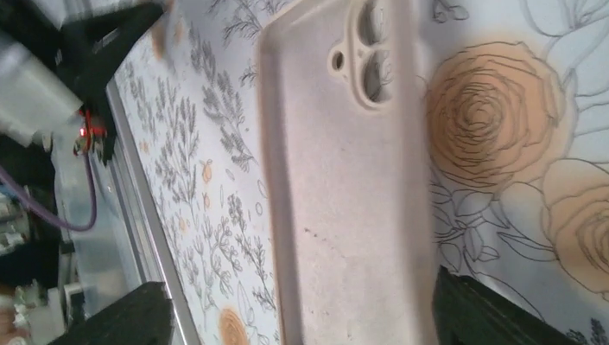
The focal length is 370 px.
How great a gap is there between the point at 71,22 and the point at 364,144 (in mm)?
245

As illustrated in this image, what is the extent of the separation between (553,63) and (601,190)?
30 millimetres

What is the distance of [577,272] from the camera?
3.33 inches

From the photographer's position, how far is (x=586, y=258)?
83 mm

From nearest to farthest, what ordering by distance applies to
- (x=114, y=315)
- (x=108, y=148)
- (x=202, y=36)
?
(x=114, y=315) < (x=202, y=36) < (x=108, y=148)

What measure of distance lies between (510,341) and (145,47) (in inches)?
12.61

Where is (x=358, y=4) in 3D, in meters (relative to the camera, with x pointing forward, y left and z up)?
(0.123, -0.018, 0.056)

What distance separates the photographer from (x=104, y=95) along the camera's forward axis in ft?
1.38

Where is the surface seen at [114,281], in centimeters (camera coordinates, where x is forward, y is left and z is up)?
(49.4, 25.5, -14.6)

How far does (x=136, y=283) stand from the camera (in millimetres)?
408

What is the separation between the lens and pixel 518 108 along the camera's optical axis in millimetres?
90

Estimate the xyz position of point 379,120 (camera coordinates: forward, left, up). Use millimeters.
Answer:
(122, -25, 17)

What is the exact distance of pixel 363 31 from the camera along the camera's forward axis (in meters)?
0.12

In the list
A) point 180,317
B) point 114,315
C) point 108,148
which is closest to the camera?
point 114,315

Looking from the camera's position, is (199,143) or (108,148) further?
(108,148)

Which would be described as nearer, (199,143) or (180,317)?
(199,143)

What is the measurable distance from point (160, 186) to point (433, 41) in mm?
271

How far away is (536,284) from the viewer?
0.301 feet

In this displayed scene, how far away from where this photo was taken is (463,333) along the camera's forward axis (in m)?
0.09

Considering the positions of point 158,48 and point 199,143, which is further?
point 158,48

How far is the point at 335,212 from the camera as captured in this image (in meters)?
0.14

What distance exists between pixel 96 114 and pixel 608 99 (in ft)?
1.52

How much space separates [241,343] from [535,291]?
0.18m
